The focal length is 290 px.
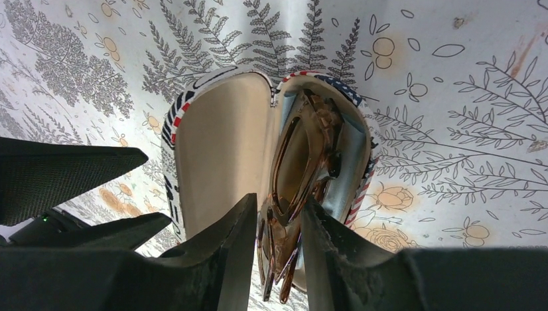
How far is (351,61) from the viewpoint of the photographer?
5.12 inches

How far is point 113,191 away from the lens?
1.130ft

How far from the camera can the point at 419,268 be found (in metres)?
0.031

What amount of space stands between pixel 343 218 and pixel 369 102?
57 millimetres

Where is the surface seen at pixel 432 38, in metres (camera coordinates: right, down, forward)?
(0.062, -0.046, 0.111)

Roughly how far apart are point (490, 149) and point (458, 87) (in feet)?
0.107

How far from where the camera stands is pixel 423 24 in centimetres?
11.0

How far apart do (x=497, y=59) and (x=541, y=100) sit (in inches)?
0.89

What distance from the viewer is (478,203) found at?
139mm

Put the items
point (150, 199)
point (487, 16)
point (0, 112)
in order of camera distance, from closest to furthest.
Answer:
point (487, 16) < point (150, 199) < point (0, 112)

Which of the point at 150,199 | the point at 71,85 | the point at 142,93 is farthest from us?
the point at 150,199

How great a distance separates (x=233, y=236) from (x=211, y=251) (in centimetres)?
1.4

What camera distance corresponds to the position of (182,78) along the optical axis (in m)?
0.186

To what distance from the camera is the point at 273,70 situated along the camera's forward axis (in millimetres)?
152

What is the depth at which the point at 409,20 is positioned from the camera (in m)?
0.111

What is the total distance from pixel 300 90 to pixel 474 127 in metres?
0.077

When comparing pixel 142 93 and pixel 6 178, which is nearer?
pixel 6 178

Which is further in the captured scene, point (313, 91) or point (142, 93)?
point (142, 93)

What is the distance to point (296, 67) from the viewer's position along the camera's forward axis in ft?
0.475

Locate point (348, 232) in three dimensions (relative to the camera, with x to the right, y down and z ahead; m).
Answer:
(0.023, 0.024, 0.088)

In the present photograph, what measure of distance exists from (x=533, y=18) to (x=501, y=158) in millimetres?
57

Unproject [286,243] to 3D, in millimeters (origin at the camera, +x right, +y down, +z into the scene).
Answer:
(7, 48, 158)
